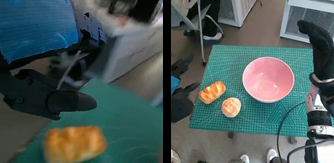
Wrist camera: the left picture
Which is farther away in this picture, the long roll @ (73, 143) or pixel (128, 134)?

pixel (128, 134)

Which one is less deep in the scene, pixel (58, 143) or pixel (132, 114)?

pixel (58, 143)

Determine whether pixel (41, 152) is positioned at a distance of less than 500 mm from the camera.

yes

Pixel (134, 145) — depth, in mm?

approx. 304 mm

how far the long roll @ (73, 143) from pixel (128, 134)
Give it in mm.

approx. 178 mm

How far into the scene is pixel (35, 150), counting from the camera, in mm?

approx. 239 mm

